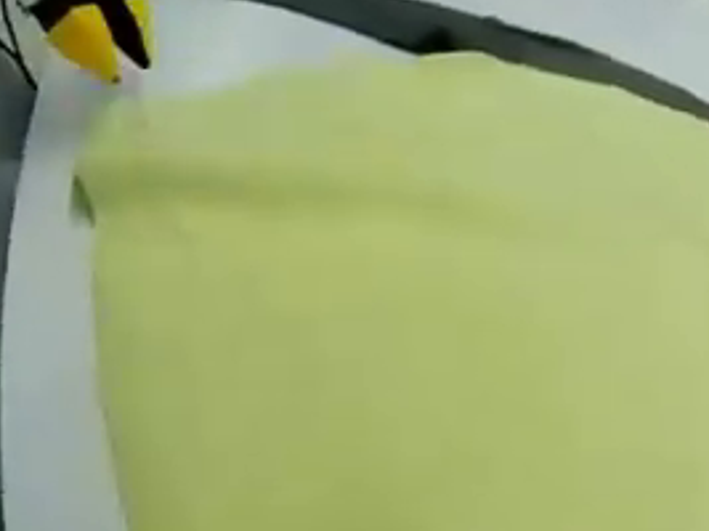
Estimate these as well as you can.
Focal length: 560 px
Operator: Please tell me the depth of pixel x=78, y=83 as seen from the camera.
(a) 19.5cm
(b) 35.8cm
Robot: (b)
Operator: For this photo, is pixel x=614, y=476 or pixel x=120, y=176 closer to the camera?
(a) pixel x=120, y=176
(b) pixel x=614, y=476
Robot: (b)
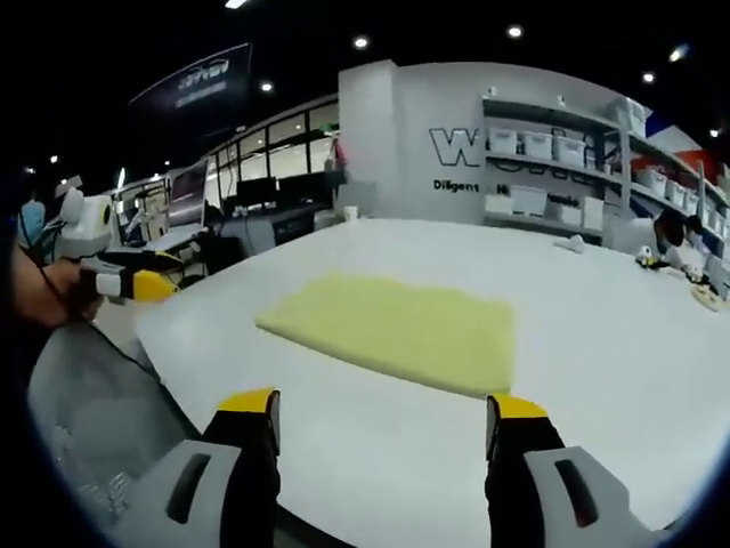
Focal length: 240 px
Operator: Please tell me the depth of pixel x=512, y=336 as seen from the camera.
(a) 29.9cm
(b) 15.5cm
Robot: (a)
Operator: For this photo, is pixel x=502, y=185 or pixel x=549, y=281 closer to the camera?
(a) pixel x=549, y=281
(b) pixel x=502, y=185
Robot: (a)
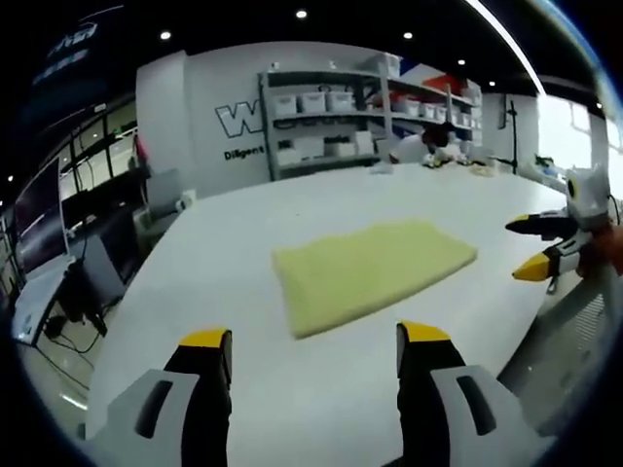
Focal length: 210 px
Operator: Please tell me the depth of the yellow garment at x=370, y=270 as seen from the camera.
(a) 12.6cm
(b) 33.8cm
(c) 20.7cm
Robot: (b)
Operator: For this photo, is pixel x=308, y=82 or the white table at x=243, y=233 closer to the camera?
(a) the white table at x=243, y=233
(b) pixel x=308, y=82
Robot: (a)
